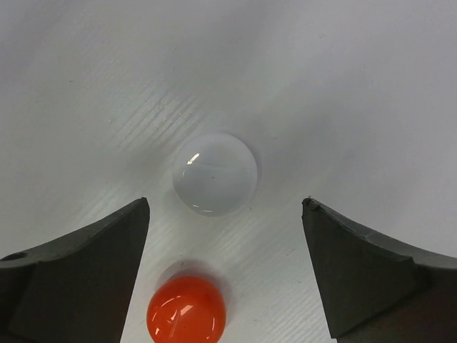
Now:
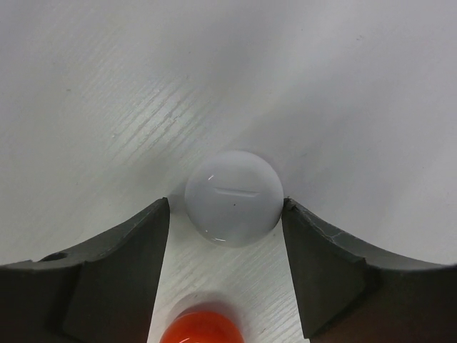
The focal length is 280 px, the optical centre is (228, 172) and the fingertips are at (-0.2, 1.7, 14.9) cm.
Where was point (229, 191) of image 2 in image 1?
[208, 166]
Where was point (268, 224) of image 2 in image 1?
[245, 197]
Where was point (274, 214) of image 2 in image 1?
[250, 188]
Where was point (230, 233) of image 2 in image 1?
[212, 203]
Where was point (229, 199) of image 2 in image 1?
[208, 173]
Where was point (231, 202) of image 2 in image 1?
[210, 175]
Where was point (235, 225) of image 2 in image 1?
[214, 195]
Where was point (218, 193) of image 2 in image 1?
[197, 167]
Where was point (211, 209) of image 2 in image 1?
[192, 180]
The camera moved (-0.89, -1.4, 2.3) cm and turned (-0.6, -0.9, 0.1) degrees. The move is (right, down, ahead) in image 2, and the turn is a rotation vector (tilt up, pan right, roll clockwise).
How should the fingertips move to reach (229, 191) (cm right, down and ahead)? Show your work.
In image 1: (208, 166)
Lens distortion: small
With the camera's turn undone = (208, 166) rotated by (0.6, 0.9, -0.1) degrees = (212, 163)
Shift in y = 163 - 191 = -28 px
Pixels from centre = 163 - 172 = -9 px
Depth = (focal length * move down - pixels from centre * move ahead) / shift = (280 * (-1.4) - (-9) * 2.3) / (-28) = (-392 - (-20.7)) / (-28) = -371.3 / (-28) = 13.3 cm
Right of the camera = (x - centre x) * depth / focal length = (229 - 228) * 13.3 / 280 = 0.0 cm
Down from the camera = (y - centre y) * depth / focal length = (191 - 172) * 13.3 / 280 = 0.9 cm
From the fingertips = (right, down, depth) - fingertips = (0.0, 0.9, 13.3) - (-0.2, 1.7, 14.9) = (0.2, -0.8, -1.6) cm
Between the fingers? no
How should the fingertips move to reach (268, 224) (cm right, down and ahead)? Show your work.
In image 1: (245, 197)
Lens distortion: small
With the camera's turn undone = (245, 197) rotated by (0.6, 0.9, -0.1) degrees = (249, 194)
Shift in y = 194 - 224 = -30 px
Pixels from centre = 194 - 172 = 22 px
Depth = (focal length * move down - pixels from centre * move ahead) / shift = (280 * (-1.4) - 22 * 2.3) / (-30) = (-392 - 50.6) / (-30) = -442.6 / (-30) = 14.8 cm
Right of the camera = (x - centre x) * depth / focal length = (268 - 228) * 14.8 / 280 = 2.1 cm
Down from the camera = (y - centre y) * depth / focal length = (224 - 172) * 14.8 / 280 = 2.7 cm
From the fingertips = (right, down, depth) - fingertips = (2.1, 2.7, 14.8) - (-0.2, 1.7, 14.9) = (2.3, 1.0, -0.1) cm
Between the fingers? maybe
